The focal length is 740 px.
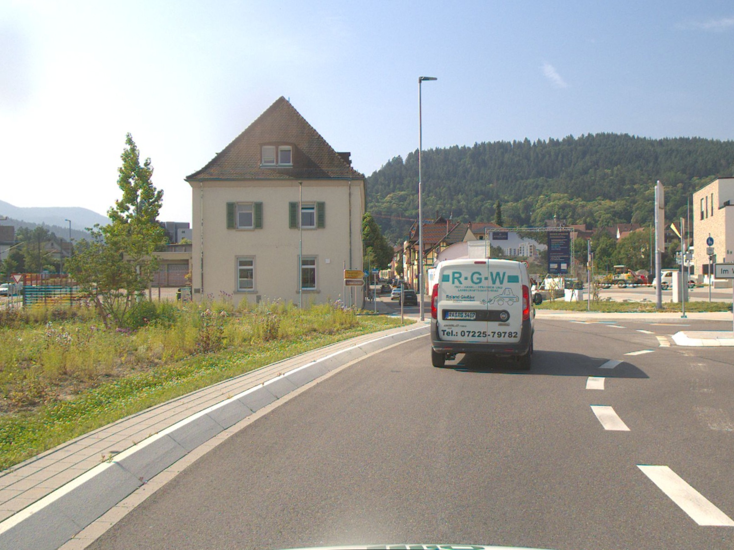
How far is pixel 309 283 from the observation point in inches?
2098

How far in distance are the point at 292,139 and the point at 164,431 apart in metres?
47.0

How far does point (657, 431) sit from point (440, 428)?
219 cm

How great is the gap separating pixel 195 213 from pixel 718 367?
136 ft

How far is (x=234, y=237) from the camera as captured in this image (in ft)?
165

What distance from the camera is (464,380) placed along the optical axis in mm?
11267

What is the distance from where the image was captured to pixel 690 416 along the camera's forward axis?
841cm

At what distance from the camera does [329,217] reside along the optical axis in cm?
5030

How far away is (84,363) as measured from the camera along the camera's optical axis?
11295 mm

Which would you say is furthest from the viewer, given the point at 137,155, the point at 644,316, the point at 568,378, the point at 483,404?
the point at 644,316

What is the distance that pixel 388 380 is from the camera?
11.2m

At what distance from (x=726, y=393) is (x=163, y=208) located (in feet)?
68.0

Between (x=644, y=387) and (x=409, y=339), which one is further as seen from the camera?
(x=409, y=339)

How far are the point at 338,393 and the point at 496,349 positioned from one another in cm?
342

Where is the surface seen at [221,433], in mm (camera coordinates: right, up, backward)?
(-1416, -1475, -7278)

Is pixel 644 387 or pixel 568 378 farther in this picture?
pixel 568 378

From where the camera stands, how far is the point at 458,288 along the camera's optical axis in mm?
12359

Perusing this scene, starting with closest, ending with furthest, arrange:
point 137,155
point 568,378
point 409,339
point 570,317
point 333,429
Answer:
point 333,429, point 568,378, point 409,339, point 137,155, point 570,317

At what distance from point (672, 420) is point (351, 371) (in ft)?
18.8

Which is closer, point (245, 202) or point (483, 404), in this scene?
point (483, 404)

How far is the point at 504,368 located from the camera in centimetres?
1274

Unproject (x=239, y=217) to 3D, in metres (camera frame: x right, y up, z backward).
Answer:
(-8.66, 3.71, -50.53)

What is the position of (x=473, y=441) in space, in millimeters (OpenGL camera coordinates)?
(990, -1476, -6881)
